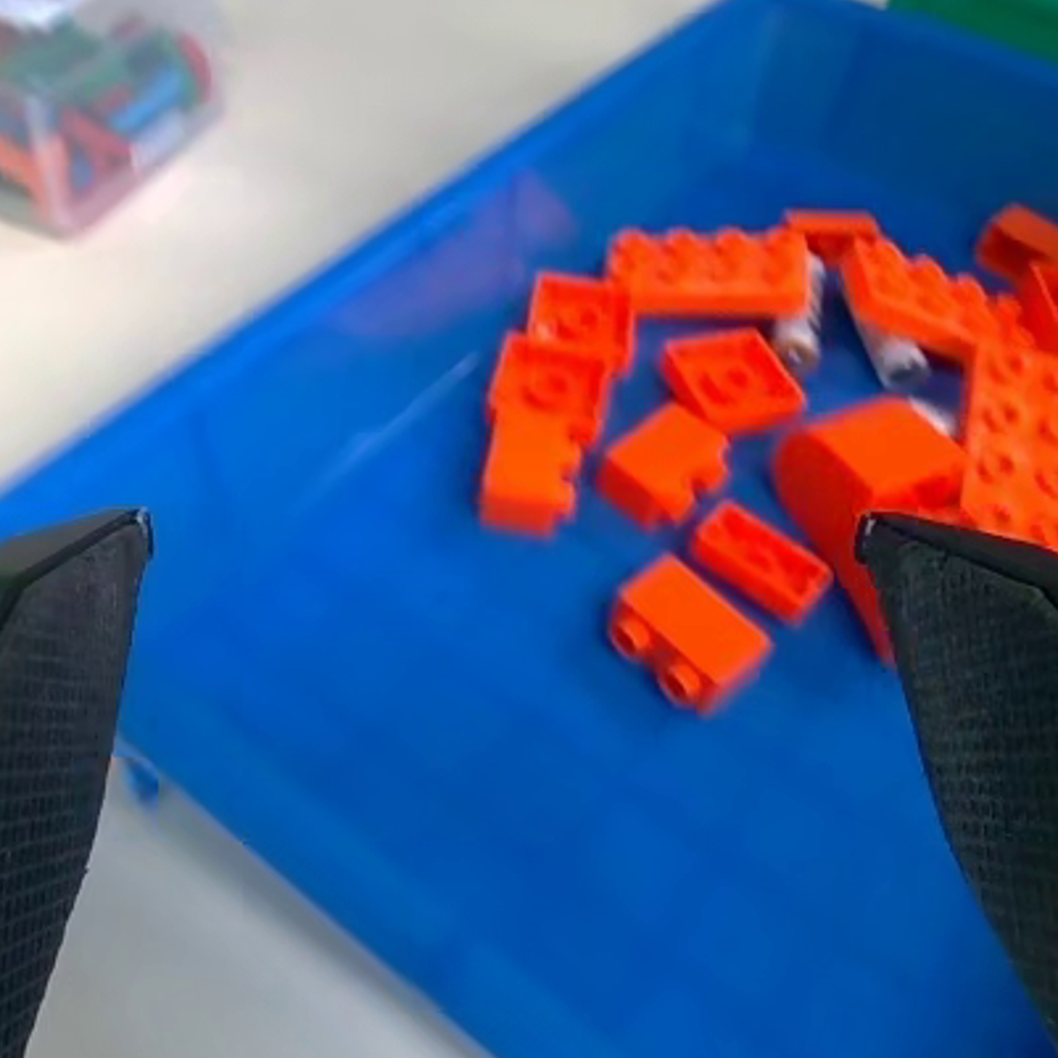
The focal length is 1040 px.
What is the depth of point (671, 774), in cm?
22.2
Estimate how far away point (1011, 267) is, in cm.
34.9
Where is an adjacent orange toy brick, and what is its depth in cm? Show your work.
Position in the image: (679, 626)
Endpoints: (628, 582), (739, 687)
Apparent size = √((739 - 628)² + (687 - 582)²) = 153 px
Actual size ≈ 3.3 cm
Distance = focal length × actual size / apparent size = 1040 × 3.3 / 153 = 22.4 cm
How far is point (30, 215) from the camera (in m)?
0.353
